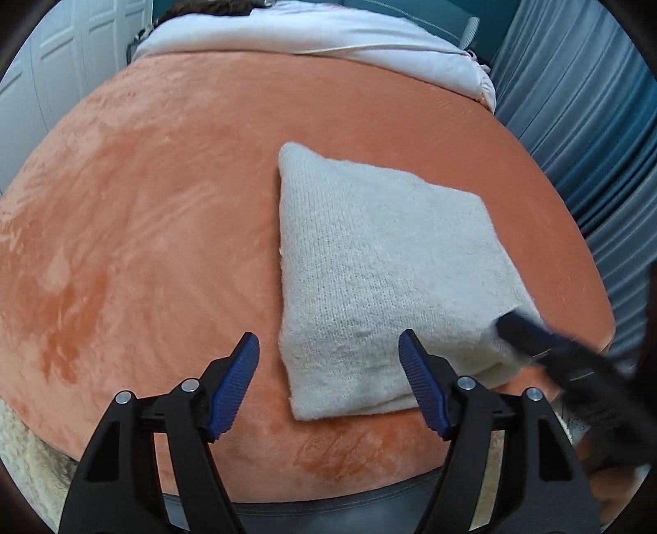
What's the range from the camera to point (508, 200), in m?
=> Approximately 0.441 metres
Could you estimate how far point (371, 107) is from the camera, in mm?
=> Approximately 480 millimetres
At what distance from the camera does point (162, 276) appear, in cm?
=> Approximately 18.6 centimetres
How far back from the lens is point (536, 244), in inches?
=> Approximately 15.3 inches
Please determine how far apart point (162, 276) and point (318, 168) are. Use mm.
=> Approximately 177 millimetres
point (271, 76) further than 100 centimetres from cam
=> No
